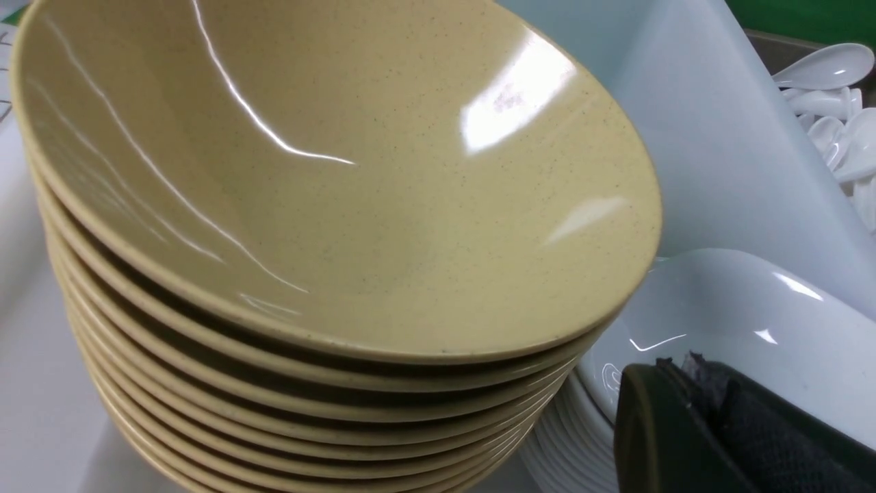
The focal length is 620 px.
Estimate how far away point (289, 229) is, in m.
0.27
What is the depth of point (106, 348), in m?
0.18
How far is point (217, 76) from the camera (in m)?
0.27
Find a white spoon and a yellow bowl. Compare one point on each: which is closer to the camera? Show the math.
White spoon: at (838, 66), depth ≈ 60.0 cm
Yellow bowl: at (357, 166), depth ≈ 30.1 cm
Depths: 30.1 < 60.0
Answer: yellow bowl
